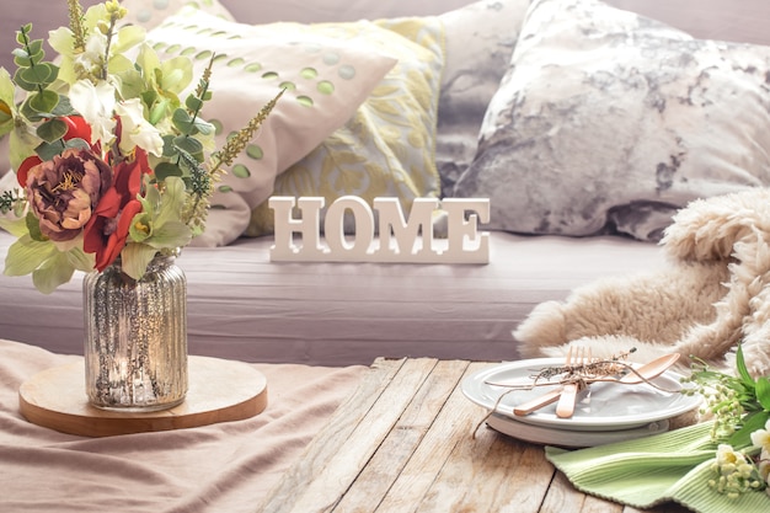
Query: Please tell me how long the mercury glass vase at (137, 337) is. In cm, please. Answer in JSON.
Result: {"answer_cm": 18}
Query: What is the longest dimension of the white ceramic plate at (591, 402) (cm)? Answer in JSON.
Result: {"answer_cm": 24}
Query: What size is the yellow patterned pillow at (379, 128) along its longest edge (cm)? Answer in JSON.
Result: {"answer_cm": 49}
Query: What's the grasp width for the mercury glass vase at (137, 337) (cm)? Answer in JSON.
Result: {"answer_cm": 11}
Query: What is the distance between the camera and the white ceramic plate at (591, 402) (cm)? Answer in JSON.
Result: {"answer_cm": 170}
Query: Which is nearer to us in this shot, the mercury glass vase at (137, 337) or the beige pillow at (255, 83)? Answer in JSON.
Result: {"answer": "mercury glass vase"}
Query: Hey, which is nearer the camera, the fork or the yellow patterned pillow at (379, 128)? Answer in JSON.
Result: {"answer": "fork"}
